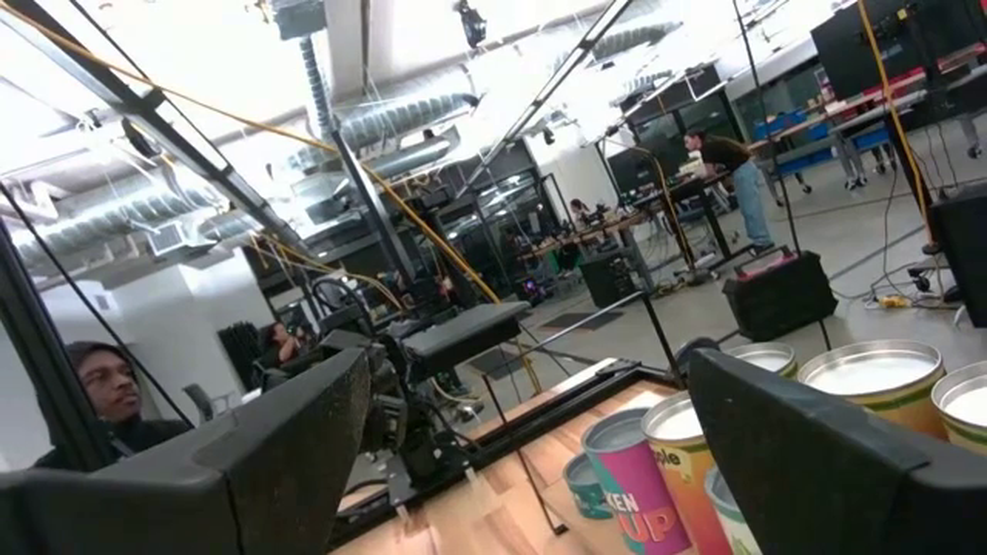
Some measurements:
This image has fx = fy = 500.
In the end effector's frame, what displacement reaches the teal can? [cm] Round it. Reply in plain English. To get to the teal can: 7 centimetres to the right, 28 centimetres down and 25 centimetres forward.
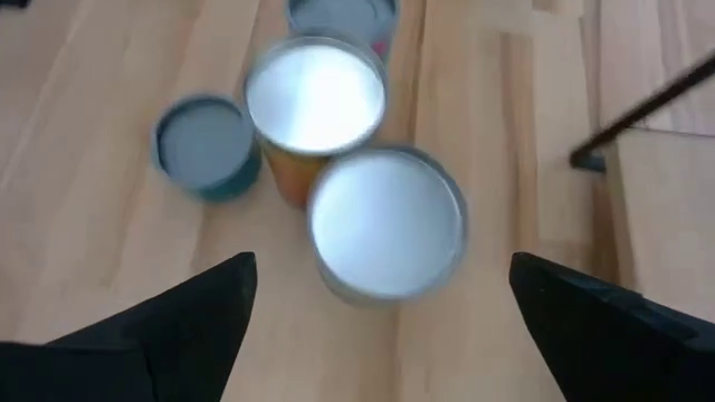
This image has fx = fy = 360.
In the end effector's frame, what displacement reaches the teal can? [cm] Round it. Reply in plain English. To get to the teal can: 11 centimetres to the left, 1 centimetre up and 13 centimetres forward.
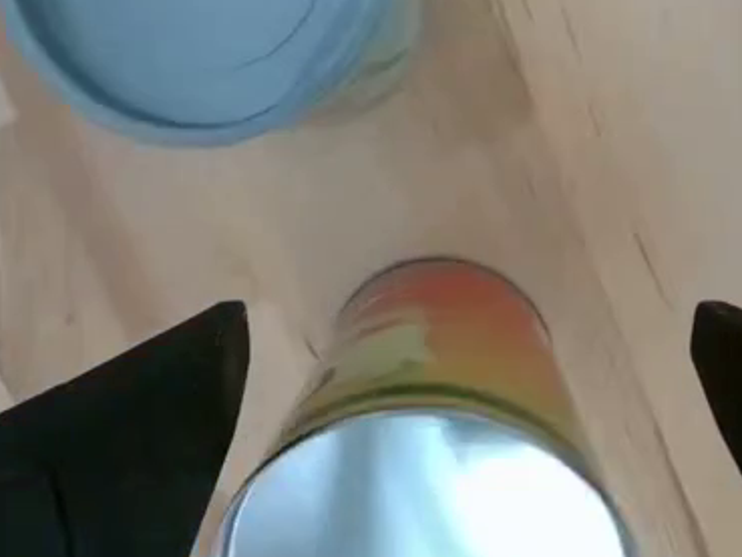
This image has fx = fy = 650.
In the end effector's frame, what displacement reaches the silver lid? [cm] Round it. Reply in plain English. To get to the silver lid: 1 centimetre to the left, 2 centimetres down and 2 centimetres back.
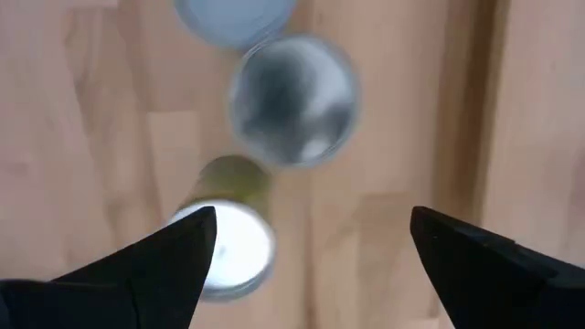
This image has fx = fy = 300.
In the end effector's frame, what displacement reaches the silver lid @ [242, 259]? [cm] Round it. Reply in plain English. To get to the silver lid @ [242, 259]: 4 centimetres to the left, 6 centimetres down and 5 centimetres forward.
